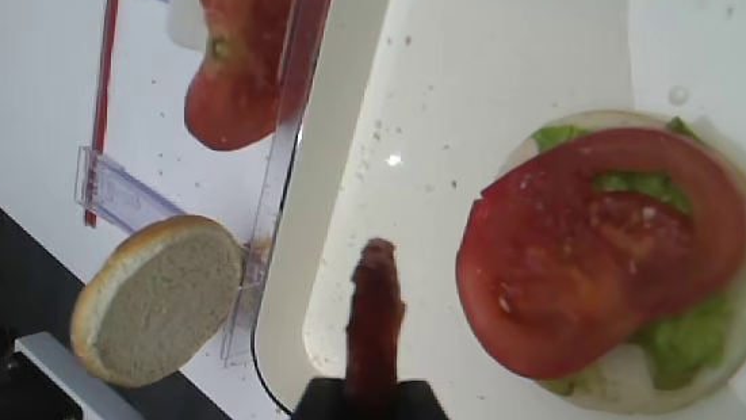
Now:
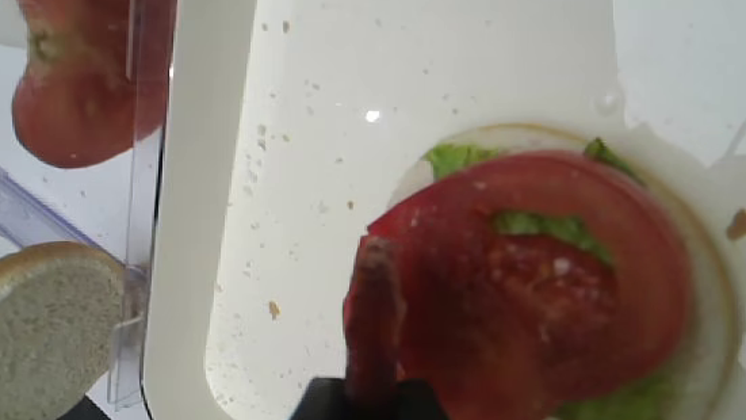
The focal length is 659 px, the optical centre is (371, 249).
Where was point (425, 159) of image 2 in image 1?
[531, 138]
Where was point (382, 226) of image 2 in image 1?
[495, 190]
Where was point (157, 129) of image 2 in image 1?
[294, 119]
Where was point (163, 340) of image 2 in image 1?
[274, 303]
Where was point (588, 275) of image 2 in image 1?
[669, 219]
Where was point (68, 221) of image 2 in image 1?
[179, 208]
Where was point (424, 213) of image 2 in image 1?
[533, 177]
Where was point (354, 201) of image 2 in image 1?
[457, 181]
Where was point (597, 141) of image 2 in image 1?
[676, 119]
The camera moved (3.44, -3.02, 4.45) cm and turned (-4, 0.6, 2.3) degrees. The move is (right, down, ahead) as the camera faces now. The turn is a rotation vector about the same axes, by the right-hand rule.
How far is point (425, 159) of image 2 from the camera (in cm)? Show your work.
In image 1: (531, 138)
Lens distortion: small
With the camera's turn undone = (531, 138) rotated by (4, -0.6, -2.3) degrees = (520, 84)
Parallax in x = 520 - 425 = 95 px
Pixels from centre = 520 - 371 = 149 px
Depth = (focal length × move right - pixels from centre × move ahead) / parallax = (659 × 3.44 - 149 × 4.45) / 95 = (2266.96 - 663.05) / 95 = 1603.91 / 95 = 16.9 cm
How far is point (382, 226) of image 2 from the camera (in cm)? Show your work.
In image 1: (495, 190)
Lens distortion: small
With the camera's turn undone = (495, 190) rotated by (4, -0.6, -2.3) degrees = (486, 139)
Parallax in x = 486 - 382 = 104 px
Pixels from centre = 486 - 371 = 115 px
Depth = (focal length × move right - pixels from centre × move ahead) / parallax = (659 × 3.44 - 115 × 4.45) / 104 = (2266.96 - 511.75) / 104 = 1755.21 / 104 = 16.9 cm
